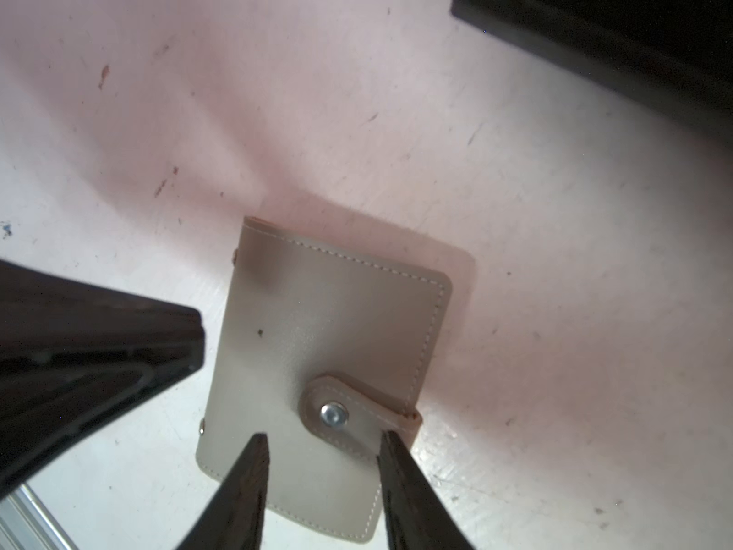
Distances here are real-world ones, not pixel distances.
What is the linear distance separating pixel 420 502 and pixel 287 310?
71 millimetres

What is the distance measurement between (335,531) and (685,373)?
131 millimetres

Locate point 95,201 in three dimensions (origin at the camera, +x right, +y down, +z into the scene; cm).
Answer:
(-13.3, -3.4, 13.4)

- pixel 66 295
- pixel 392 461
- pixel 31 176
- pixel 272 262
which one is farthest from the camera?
pixel 31 176

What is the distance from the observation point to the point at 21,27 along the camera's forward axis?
130mm

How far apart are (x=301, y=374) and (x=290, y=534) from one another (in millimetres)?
80

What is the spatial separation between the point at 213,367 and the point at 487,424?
117 mm

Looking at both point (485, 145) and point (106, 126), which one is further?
point (106, 126)

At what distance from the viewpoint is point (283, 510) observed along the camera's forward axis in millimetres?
130

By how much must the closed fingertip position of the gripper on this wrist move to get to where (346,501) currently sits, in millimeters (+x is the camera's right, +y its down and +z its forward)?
(3, 35, 30)

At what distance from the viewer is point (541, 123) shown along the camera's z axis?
10.3cm

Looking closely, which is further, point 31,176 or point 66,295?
point 31,176

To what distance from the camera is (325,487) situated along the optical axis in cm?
12.5

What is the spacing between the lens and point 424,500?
7.5 cm

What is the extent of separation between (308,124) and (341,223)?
3.6 centimetres

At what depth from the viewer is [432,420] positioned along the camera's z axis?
121mm

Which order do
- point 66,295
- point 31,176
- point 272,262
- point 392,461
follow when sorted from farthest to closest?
point 31,176 → point 272,262 → point 392,461 → point 66,295

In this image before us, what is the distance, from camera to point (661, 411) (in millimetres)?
109

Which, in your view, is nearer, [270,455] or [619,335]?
[619,335]

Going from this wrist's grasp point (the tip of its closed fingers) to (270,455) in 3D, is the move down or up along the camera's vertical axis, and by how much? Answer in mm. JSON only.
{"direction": "down", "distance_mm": 22}

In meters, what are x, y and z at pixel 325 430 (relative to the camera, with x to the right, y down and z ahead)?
(-0.017, 0.056, 0.119)

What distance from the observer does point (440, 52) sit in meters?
0.104

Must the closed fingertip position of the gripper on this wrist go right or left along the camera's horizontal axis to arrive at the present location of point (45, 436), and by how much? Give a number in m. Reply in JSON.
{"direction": "left", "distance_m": 0.062}

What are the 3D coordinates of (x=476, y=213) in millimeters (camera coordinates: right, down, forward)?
(36, -19, 108)

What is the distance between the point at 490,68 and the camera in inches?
4.05

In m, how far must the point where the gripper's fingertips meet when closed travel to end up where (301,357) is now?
0.034

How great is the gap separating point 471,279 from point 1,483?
13.4 cm
